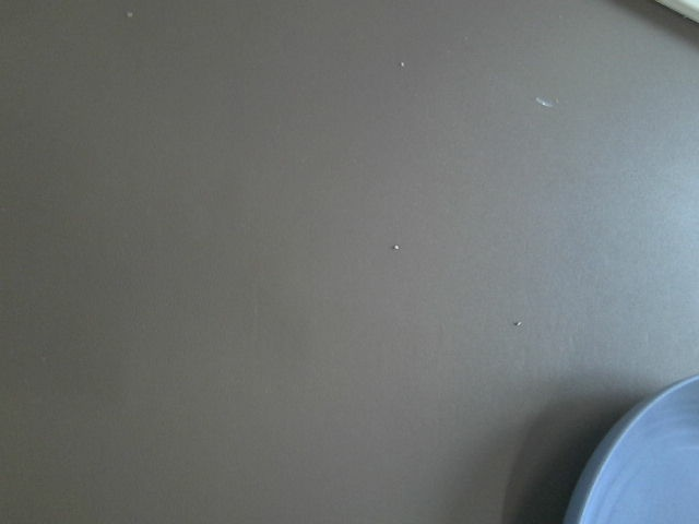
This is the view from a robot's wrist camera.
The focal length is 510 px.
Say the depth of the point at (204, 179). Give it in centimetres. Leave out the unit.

22.9

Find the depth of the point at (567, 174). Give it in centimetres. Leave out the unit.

29.1

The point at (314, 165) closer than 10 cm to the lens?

no

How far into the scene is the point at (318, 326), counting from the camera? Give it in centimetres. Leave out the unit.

23.7

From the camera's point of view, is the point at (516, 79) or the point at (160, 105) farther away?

point at (516, 79)

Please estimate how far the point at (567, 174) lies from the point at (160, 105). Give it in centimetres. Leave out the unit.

22.0

